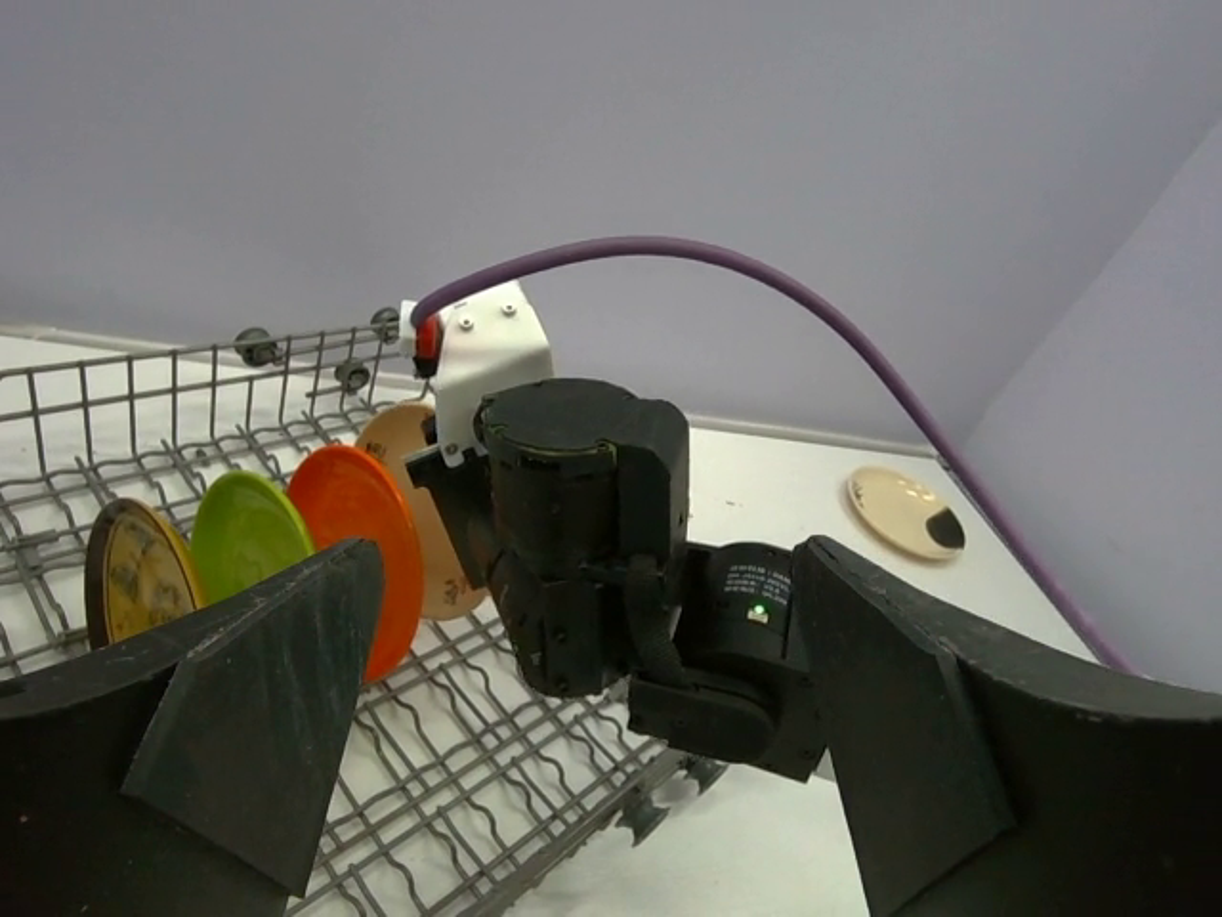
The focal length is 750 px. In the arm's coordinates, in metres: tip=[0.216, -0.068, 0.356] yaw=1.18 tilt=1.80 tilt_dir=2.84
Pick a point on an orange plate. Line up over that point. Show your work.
Orange plate: at (346, 497)
Where the gripper would land: below the image
Error right in the image ≈ -0.093 m
Error up in the image ≈ 0.256 m
Image right, in the arm's axes = (cos(yaw), sin(yaw)) = (cos(1.18), sin(1.18)) = (0.381, 0.925)
Image up, in the arm's axes = (-sin(yaw), cos(yaw)) = (-0.925, 0.381)
Move = error right × image right + error up × image up = -0.093 × (0.381, 0.925) + 0.256 × (-0.925, 0.381) = (-0.272, 0.012) m
Target = tip + move = (0.216, -0.068) + (-0.272, 0.012) = (-0.056, -0.056) m
Distance to move = √((-0.272)² + 0.012²) = 0.272 m
Lined up already (within 0.02 m)? 0.272 ≥ 0.02, so no
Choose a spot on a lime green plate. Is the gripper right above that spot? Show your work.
Lime green plate: at (249, 535)
Where the gripper would land: below the image
Error right in the image ≈ -0.138 m
Error up in the image ≈ 0.219 m
Image right, in the arm's axes = (cos(yaw), sin(yaw)) = (cos(1.18), sin(1.18)) = (0.381, 0.925)
Image up, in the arm's axes = (-sin(yaw), cos(yaw)) = (-0.925, 0.381)
Move = error right × image right + error up × image up = -0.138 × (0.381, 0.925) + 0.219 × (-0.925, 0.381) = (-0.255, -0.044) m
Target = tip + move = (0.216, -0.068) + (-0.255, -0.044) = (-0.039, -0.112) m
Distance to move = √((-0.255)² + (-0.044)²) = 0.259 m
Lined up (within 0.02 m)? 0.259 ≥ 0.02, so no
